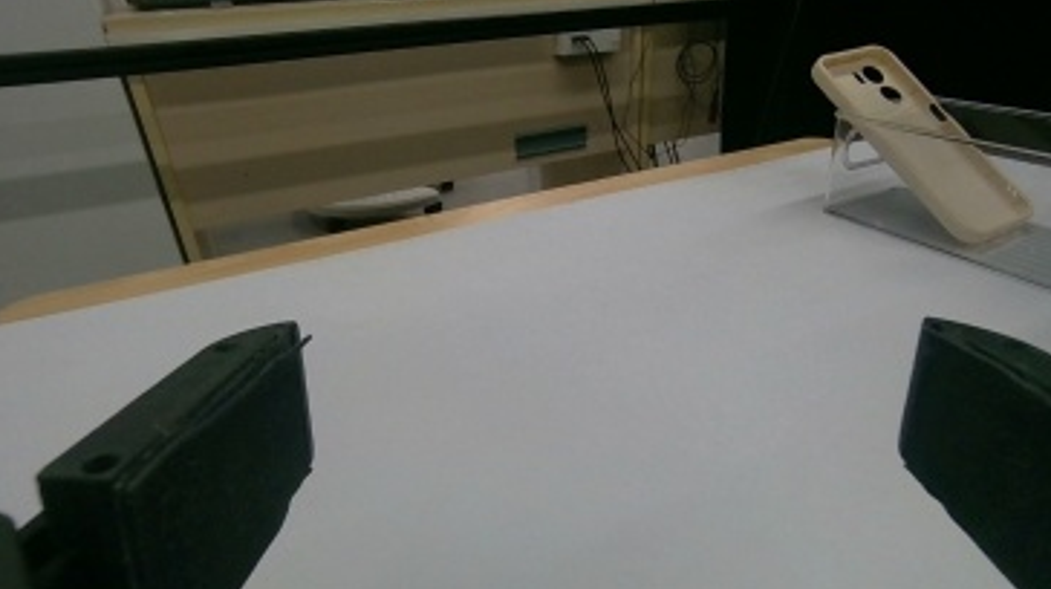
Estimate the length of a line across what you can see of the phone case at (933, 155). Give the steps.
Real size ≈ 17.5 cm
Opposite edges: (839, 52), (1004, 233)
Apparent size = √((1004 − 839)² + (233 − 52)²) = 245 px
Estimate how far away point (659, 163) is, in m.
1.812
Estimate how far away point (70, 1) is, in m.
1.065
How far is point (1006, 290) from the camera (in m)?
0.350
